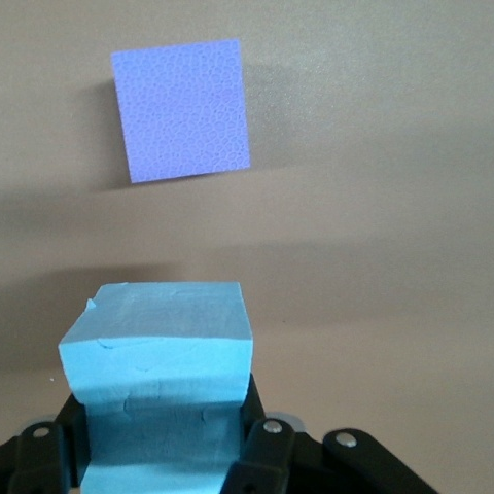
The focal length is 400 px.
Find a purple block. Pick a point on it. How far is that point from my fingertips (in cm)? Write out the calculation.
Where the fingertips would meet: pixel (167, 393), depth ≈ 16.4 cm
Purple block: pixel (181, 93), depth ≈ 17.4 cm
Ahead = object depth - fingertip depth = 17.4 - 16.4 = 1.0 cm
Right of the fingertips ≈ 0.5 cm
Down from the fingertips ≈ -12.8 cm
Distance = √(ahead² + right² + down²) = √(1.0² + 0.5² + (-12.8)²) = 12.8 cm
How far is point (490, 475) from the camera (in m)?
0.328
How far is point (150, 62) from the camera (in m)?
0.169
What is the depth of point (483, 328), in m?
0.290
